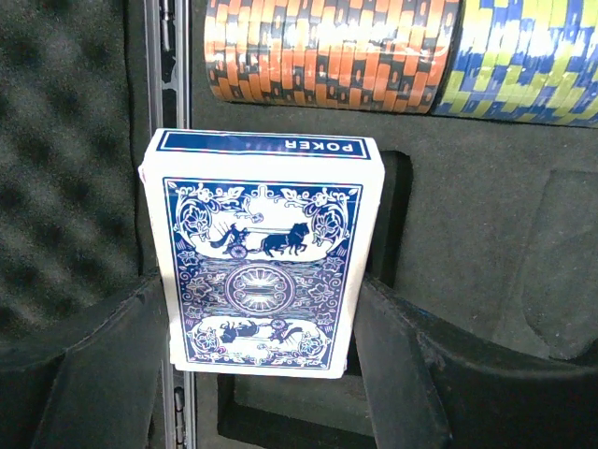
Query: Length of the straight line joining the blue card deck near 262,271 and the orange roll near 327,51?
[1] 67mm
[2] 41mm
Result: 1
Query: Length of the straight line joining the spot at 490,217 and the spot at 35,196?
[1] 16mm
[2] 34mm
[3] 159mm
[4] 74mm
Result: 3
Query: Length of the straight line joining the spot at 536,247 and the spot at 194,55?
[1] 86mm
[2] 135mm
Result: 2
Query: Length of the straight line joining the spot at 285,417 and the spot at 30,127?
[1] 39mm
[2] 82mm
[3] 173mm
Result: 3
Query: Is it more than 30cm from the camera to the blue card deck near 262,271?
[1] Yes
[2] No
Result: 2
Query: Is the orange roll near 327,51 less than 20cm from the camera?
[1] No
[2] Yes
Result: 2
